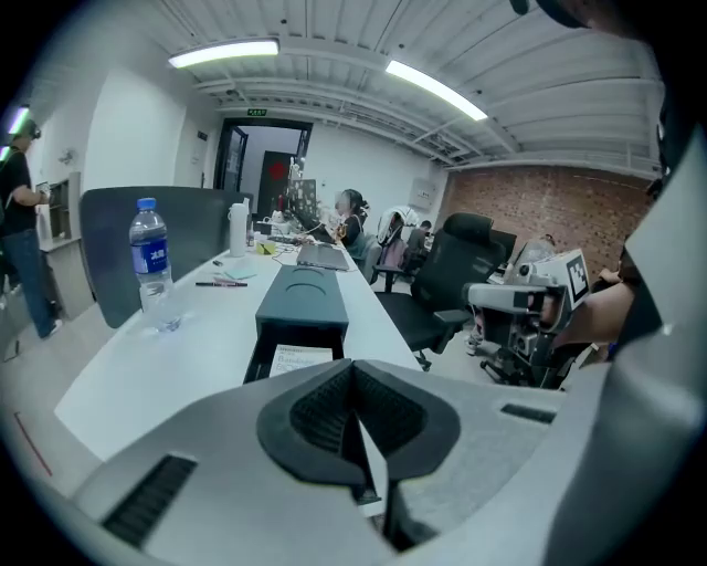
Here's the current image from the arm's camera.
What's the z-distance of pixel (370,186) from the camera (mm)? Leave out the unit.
3096

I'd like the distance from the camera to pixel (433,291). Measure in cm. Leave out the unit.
103.2

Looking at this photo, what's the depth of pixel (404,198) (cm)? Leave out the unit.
329.4

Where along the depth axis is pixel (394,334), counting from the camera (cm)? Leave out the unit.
36.5

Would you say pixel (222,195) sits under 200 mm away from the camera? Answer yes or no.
no

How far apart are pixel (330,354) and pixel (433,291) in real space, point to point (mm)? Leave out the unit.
972

